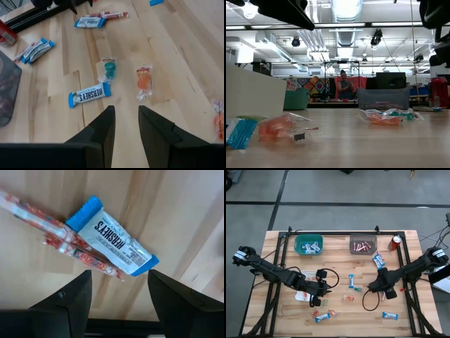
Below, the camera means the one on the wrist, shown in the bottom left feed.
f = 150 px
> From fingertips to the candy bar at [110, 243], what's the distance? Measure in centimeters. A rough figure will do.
about 4 cm
